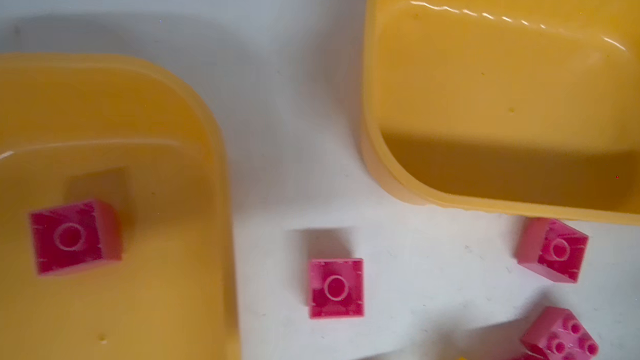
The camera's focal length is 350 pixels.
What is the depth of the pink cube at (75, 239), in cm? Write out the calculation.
Physical size ≈ 3.3 cm
Endpoints: (69, 204), (81, 270)
Apparent size = sqrt((81 - 69)^2 + (270 - 204)^2) = 67 px
Distance from the camera = focal length * physical size / apparent size = 350 * 3.3 / 67 = 17.2 cm
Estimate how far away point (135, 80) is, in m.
0.158
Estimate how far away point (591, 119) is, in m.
0.264
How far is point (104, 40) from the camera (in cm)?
21.8
